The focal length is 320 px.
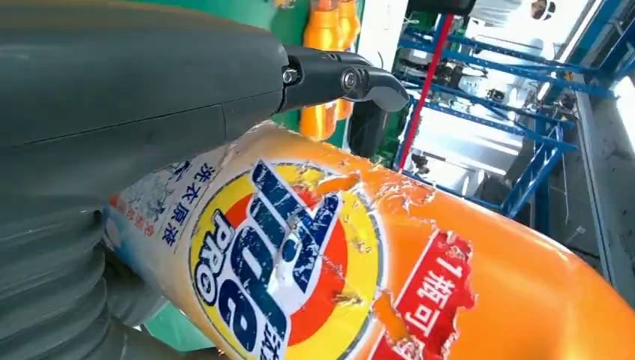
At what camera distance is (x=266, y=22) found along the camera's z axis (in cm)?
49.8
